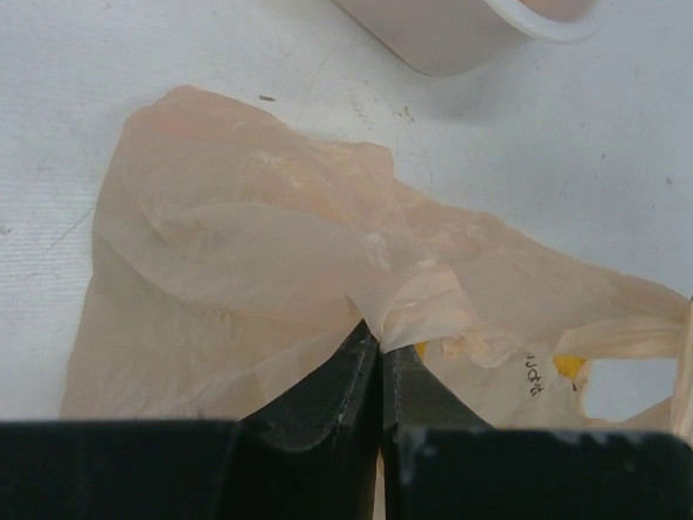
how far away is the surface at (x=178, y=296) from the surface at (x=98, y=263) Close to 57 mm.
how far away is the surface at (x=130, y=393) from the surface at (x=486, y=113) Close to 393 mm.
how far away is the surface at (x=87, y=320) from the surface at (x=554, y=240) Close to 431 mm.
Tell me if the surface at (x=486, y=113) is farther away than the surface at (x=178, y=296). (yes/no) Yes
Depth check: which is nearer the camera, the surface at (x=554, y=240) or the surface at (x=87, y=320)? The surface at (x=87, y=320), I think.
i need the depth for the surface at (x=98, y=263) The camera is 341 mm from the surface at (x=98, y=263).
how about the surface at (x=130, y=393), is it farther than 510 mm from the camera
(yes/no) No
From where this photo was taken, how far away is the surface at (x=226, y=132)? It's 366 mm away.
